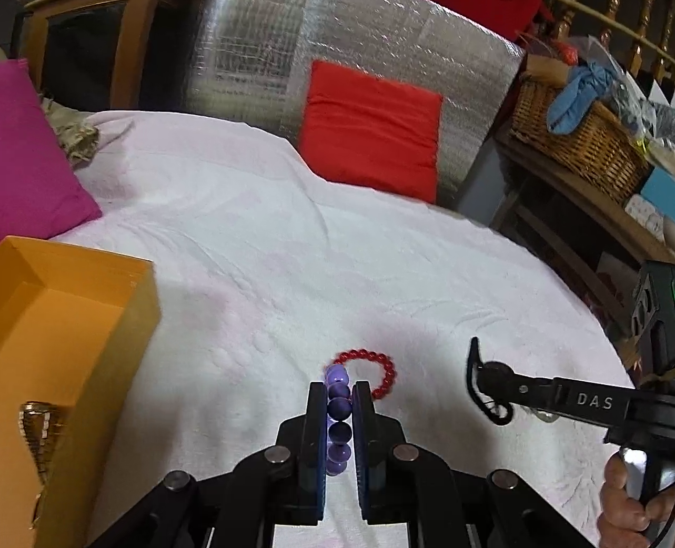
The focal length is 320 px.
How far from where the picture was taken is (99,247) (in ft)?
1.026

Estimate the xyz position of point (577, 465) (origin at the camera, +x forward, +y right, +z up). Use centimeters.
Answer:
(24.1, 27.6, -20.6)

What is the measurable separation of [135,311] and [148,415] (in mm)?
76

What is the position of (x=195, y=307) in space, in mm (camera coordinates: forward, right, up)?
(283, -134, -29)

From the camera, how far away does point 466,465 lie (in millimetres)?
225

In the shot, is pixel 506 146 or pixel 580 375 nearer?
pixel 580 375

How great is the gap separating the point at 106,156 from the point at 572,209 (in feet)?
4.381

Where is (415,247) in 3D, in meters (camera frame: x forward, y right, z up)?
(0.514, 0.127, 0.044)

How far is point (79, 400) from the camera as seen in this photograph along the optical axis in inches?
4.98

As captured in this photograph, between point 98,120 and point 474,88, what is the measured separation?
3.415ft

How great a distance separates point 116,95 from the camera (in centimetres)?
59.3

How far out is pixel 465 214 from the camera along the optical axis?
120.6 centimetres

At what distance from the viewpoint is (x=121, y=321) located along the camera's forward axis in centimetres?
17.9

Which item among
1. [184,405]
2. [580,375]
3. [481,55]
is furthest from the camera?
[481,55]

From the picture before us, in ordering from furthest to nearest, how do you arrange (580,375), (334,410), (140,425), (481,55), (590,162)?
(481,55) > (590,162) > (580,375) > (140,425) > (334,410)

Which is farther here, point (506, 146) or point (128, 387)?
point (506, 146)

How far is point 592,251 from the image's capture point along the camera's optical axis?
2.711ft

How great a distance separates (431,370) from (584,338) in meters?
0.415

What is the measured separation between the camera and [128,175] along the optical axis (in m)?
0.446

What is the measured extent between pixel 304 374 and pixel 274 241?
203mm

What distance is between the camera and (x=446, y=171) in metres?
1.056

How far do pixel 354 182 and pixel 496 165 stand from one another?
667 millimetres

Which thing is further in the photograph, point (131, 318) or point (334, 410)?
point (131, 318)
